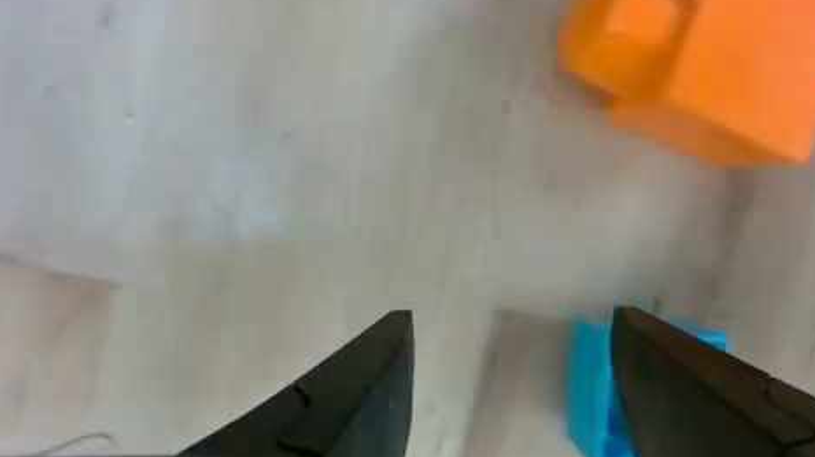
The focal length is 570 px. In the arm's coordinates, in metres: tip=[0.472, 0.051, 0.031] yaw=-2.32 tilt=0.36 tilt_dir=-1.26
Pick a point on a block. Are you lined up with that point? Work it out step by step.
Block: pixel (591, 391)
Where the gripper would land: (486, 311)
Offset right in the picture ≈ 0.023 m
Offset up in the picture ≈ -0.018 m
Picture right, in the arm's axes = (cos(yaw), sin(yaw)) = (cos(-2.32), sin(-2.32)) = (-0.681, -0.732)
Picture up, in the arm's axes = (-sin(yaw), cos(yaw)) = (0.732, -0.681)
Move = offset right · picture right + offset up · picture up = 0.023 · (-0.681, -0.732) + (-0.018) · (0.732, -0.681) = (-0.029, -0.005) m
Target = tip + move = (0.472, 0.051) + (-0.029, -0.005) = (0.443, 0.046) m
Length of the move = √((-0.029)² + (-0.005)²) = 0.029 m
Lined up (within 0.02 m)? 0.029 ≥ 0.02, so no
